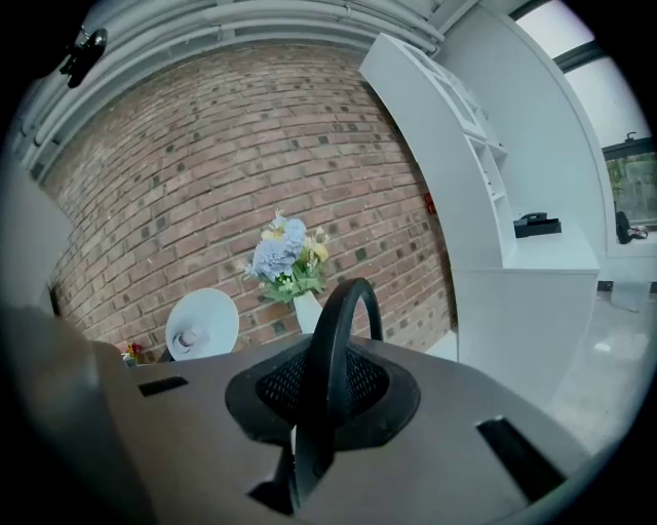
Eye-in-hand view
How far away from the viewer does the spot at (249,177) sit, in centimeters? No need to be exact. Number only. Answer: 44
What's the difference between how far the spot at (338,146) is and how far the spot at (238,313) is from the camera, in centimeters? No need to be exact. Number only. Answer: 10
The spot at (238,313) from the spot at (308,352), distance, in centimeters? No need to be exact. Number only. Answer: 45
what depth is the spot at (308,352) at
Measure in centimeters. No need to be exact. Number only. Answer: 9
What is the distance between the camera and the spot at (448,259), in centimeters? No need to be exact. Number only. Answer: 70
Quick one: depth of the spot at (240,195), in centimeters? No need to be exact. Number only. Answer: 43
